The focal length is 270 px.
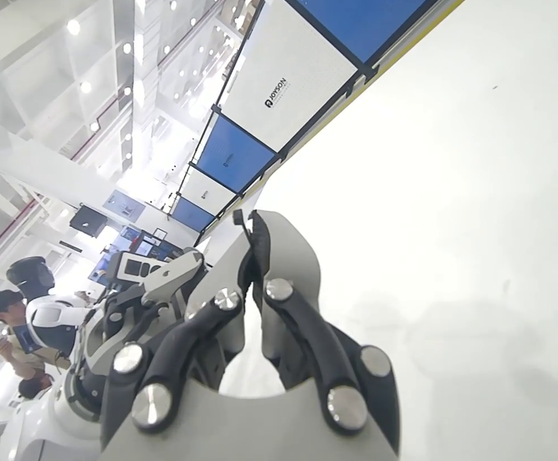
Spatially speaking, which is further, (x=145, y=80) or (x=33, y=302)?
(x=145, y=80)

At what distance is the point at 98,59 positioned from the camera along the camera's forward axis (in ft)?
19.460

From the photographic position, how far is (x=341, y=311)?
9.25 inches

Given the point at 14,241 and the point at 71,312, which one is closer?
the point at 71,312

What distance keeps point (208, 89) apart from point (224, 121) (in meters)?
5.631

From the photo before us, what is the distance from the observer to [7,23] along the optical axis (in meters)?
4.318

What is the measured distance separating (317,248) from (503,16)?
0.287 metres

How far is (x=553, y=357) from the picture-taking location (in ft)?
0.386

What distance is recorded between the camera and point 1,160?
427.7cm

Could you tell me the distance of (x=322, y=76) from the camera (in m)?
2.326

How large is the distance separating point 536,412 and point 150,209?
19.274 feet

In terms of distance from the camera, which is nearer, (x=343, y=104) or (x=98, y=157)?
(x=343, y=104)

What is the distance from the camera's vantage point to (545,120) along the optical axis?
178mm

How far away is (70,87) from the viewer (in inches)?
223.11

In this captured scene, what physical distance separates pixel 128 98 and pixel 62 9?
2.300 metres

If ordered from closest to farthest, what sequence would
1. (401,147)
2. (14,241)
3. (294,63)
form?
(401,147), (294,63), (14,241)

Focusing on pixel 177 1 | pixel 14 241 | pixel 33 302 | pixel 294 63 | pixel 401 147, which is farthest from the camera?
pixel 177 1

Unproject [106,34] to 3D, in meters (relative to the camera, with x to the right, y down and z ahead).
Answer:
(-4.268, -4.883, 5.914)

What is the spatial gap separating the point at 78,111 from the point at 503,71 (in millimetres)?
8691

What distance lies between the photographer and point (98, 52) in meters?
5.939

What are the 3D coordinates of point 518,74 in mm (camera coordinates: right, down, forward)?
(186, -121, 213)

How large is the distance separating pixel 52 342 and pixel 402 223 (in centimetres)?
176.9

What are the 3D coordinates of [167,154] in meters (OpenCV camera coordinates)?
(-3.286, -2.259, 7.249)
